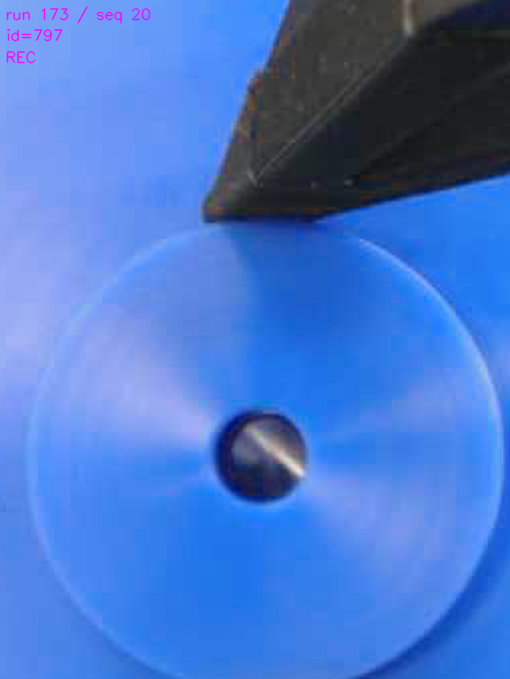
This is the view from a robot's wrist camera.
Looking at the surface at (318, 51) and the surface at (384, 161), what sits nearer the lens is the surface at (318, 51).
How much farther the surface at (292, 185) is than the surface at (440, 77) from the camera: 1.3 in.
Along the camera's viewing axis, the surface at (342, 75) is 4.5 in out.
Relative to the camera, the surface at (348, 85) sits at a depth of 4.4 in.
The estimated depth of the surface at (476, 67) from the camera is 4.2 in.
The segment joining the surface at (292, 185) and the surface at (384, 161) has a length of 0.4 in.
